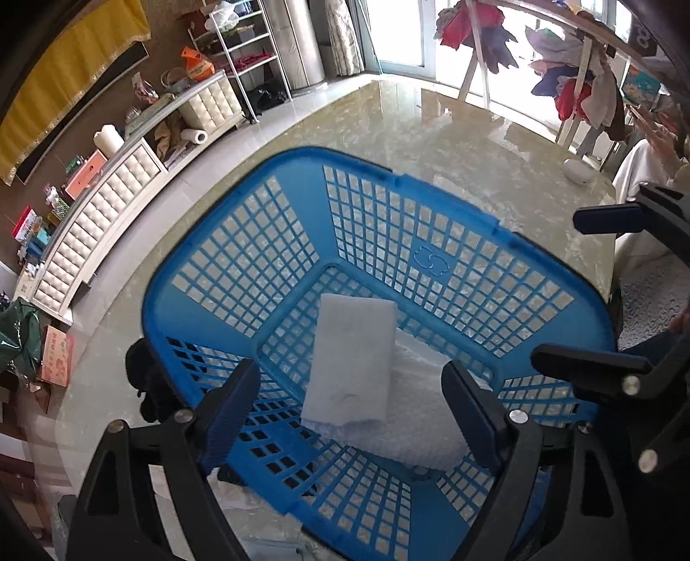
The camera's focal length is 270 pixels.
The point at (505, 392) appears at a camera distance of 20.2 cm.
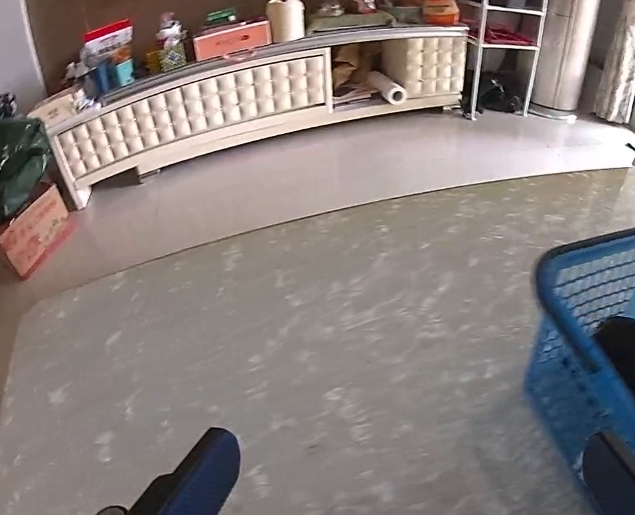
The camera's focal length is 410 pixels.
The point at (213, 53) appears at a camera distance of 128.3 cm.
